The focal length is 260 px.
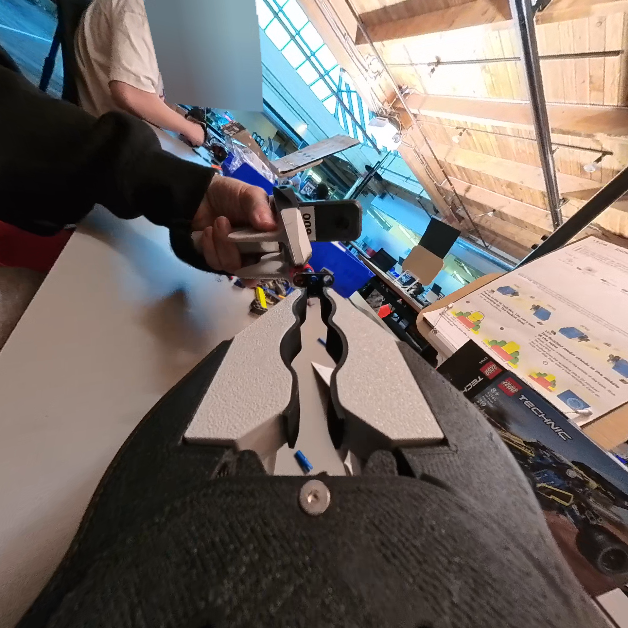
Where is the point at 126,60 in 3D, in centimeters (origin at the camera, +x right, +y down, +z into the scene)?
(-54.1, -73.1, 76.0)

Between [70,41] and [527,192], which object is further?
[527,192]

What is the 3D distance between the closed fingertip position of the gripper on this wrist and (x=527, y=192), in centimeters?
646.6

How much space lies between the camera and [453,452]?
0.200 feet

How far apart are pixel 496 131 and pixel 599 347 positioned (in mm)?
5394

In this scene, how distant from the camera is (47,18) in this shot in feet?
10.783

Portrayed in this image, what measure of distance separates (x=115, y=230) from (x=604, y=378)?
0.680 meters

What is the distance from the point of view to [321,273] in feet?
0.484

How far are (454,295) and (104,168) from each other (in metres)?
0.620

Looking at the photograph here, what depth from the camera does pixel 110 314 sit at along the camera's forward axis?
183 mm

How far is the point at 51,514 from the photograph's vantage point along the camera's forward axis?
0.098m

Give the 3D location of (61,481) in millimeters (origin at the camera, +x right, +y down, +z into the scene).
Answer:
(-101, 67, 106)

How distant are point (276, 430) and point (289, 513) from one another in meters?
0.024

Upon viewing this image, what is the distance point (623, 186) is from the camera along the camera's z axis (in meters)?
0.743

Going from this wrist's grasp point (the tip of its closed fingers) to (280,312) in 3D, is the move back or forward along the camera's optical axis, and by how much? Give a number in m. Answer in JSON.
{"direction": "back", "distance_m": 0.043}

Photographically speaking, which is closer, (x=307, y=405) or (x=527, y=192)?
(x=307, y=405)

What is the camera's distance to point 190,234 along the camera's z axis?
0.797 feet

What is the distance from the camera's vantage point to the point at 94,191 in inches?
8.87

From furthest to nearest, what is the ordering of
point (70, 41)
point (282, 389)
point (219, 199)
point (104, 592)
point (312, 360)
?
1. point (70, 41)
2. point (312, 360)
3. point (219, 199)
4. point (282, 389)
5. point (104, 592)

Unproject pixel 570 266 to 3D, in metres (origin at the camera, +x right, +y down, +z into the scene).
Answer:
(0.531, -0.098, 0.545)

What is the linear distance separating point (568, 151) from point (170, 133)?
16.028ft

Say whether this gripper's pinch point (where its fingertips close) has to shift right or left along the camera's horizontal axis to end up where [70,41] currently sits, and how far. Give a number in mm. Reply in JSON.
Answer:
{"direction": "left", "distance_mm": 722}

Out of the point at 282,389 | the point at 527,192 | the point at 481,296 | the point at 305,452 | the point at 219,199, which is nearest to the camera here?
the point at 282,389

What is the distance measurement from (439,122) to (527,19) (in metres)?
3.052

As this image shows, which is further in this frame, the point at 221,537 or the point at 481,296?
the point at 481,296

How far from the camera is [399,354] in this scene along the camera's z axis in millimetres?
89

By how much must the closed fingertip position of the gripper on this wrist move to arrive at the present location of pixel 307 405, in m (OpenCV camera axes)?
(-0.006, 0.101, 0.098)
